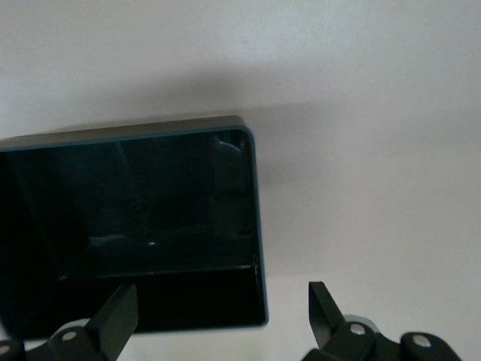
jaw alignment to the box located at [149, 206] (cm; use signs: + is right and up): (-11.2, 0.0)
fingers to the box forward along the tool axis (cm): 22.8
